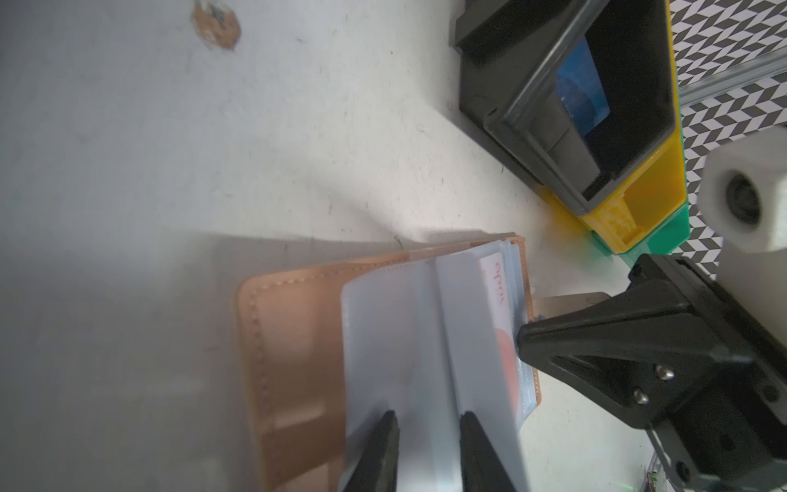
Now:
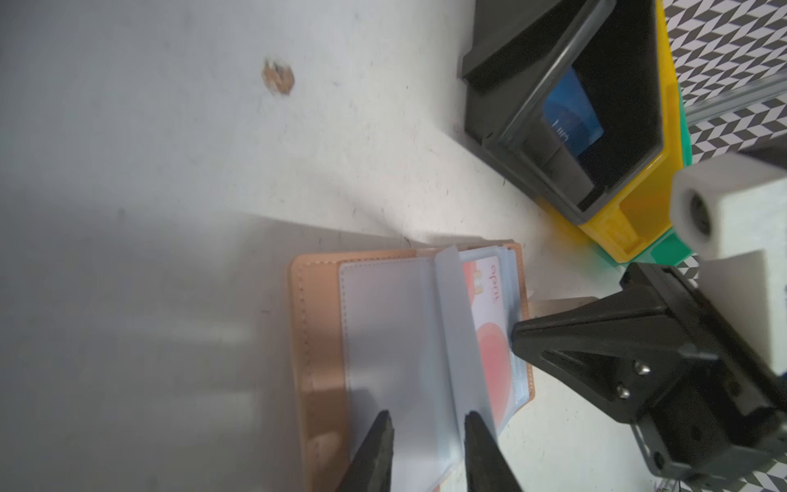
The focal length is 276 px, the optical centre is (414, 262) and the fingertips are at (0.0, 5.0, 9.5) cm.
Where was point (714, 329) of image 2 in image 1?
[740, 326]
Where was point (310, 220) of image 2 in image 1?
[272, 221]
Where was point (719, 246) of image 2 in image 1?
[770, 237]
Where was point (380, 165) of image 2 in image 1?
[361, 149]
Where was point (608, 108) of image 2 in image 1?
[617, 84]
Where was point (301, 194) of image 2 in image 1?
[257, 186]
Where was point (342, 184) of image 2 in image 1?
[313, 173]
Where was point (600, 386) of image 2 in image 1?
[614, 390]
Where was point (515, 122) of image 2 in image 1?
[522, 98]
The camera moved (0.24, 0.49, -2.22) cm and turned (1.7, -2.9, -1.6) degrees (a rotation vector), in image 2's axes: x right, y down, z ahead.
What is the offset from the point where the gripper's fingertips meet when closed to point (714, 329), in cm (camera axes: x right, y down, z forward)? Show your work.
In image 1: (740, 326)
Lens distortion: small
Without the rotation = (740, 326) rotated by (-1.7, 2.9, 1.6) degrees = (776, 349)
Disparity in x = 776 - 714 = 62 px
Pixels from centre = 776 - 414 = 362 px
Depth = (focal length × move right - pixels from centre × move ahead) / disparity = (276 × 0.24 - 362 × (-2.22)) / 62 = (66.24 - (-803.64)) / 62 = 869.88 / 62 = 14.0 cm
Right of the camera ≈ 15.3 cm
Down from the camera ≈ 3.1 cm
Offset = (right, down, depth) - fingertips = (15.3, 3.1, 14.0) - (0.0, 5.0, 9.5) = (15.3, -1.9, 4.5) cm
Between the fingers? no
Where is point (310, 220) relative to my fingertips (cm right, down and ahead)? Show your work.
In image 1: (272, 221)
Lens distortion: small
Without the rotation = (272, 221) rotated by (-1.7, 2.9, 1.6) degrees = (291, 227)
Disparity in x = 291 - 310 = -19 px
Pixels from centre = 291 - 414 = -123 px
Depth = (focal length × move right - pixels from centre × move ahead) / disparity = (276 × 0.24 - (-123) × (-2.22)) / (-19) = (66.24 - 273.06) / (-19) = -206.82 / (-19) = 10.9 cm
Right of the camera = (x - centre x) × depth / focal length = (310 - 414) × 10.9 / 276 = -4.1 cm
Down from the camera = (y - centre y) × depth / focal length = (220 - 262) × 10.9 / 276 = -1.7 cm
Offset = (right, down, depth) - fingertips = (-4.1, -1.7, 10.9) - (0.0, 5.0, 9.5) = (-4.1, -6.7, 1.4) cm
Between the fingers? no
